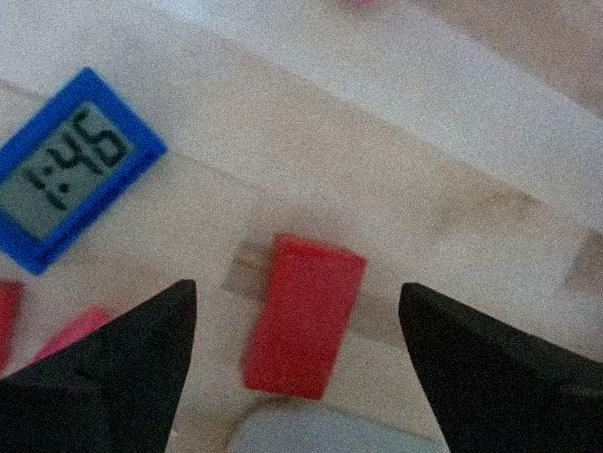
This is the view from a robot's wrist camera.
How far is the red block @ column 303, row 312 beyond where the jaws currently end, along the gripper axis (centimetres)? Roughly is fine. The forward offset of the red block @ column 303, row 312 from the gripper's fingertips along the gripper's axis is 4 cm.
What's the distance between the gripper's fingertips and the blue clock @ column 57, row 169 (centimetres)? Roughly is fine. The distance separating the blue clock @ column 57, row 169 from the fingertips is 9 cm.
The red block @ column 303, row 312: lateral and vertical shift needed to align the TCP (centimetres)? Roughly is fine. In the wrist camera view, aligning the jaws with the red block @ column 303, row 312 takes a move of 0 cm right and 3 cm down.
